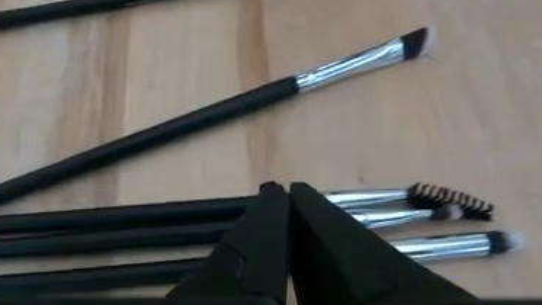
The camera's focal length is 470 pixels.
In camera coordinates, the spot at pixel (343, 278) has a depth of 6.5 cm.
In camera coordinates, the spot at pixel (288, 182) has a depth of 13.4 cm.
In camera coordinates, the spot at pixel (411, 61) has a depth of 15.9 cm.
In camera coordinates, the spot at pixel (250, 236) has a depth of 7.6 cm.
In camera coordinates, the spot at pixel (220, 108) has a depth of 14.0 cm.
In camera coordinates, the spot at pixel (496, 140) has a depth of 14.8 cm.
